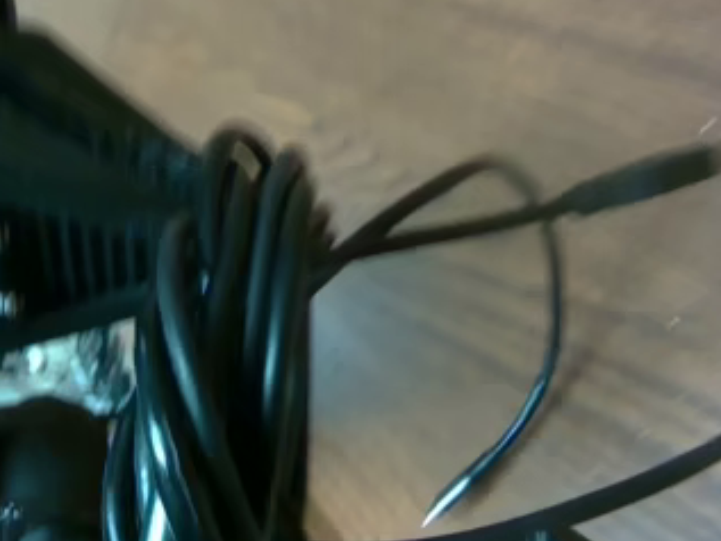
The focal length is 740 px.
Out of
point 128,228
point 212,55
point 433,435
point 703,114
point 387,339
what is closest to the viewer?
point 128,228

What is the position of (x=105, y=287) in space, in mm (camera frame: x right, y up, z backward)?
(-59, -4, -165)

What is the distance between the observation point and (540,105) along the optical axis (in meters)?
0.347

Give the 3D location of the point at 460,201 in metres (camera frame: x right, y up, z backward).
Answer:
(0.048, 0.034, -0.372)

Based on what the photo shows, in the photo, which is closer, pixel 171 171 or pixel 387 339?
pixel 171 171

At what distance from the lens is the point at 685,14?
0.991ft

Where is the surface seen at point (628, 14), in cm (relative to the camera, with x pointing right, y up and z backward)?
(10.9, 10.5, -32.1)

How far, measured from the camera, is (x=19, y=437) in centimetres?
35.2

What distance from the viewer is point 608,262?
30.7cm

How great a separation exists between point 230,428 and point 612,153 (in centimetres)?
25.1

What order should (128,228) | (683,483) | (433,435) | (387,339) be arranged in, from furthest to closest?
(387,339) → (433,435) → (683,483) → (128,228)

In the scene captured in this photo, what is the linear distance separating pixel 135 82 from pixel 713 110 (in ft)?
1.977

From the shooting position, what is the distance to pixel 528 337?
32.8 cm

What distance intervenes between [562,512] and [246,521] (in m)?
0.227

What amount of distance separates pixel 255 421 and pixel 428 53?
33.9cm

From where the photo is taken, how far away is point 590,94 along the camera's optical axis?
327 mm

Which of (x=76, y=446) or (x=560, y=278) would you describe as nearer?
(x=560, y=278)

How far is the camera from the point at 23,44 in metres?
0.159

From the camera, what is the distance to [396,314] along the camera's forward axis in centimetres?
39.0

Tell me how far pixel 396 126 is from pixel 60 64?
0.275m

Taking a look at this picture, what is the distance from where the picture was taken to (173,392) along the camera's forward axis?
0.100 m

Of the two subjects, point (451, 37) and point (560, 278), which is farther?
point (451, 37)

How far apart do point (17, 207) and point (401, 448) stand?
0.866 feet
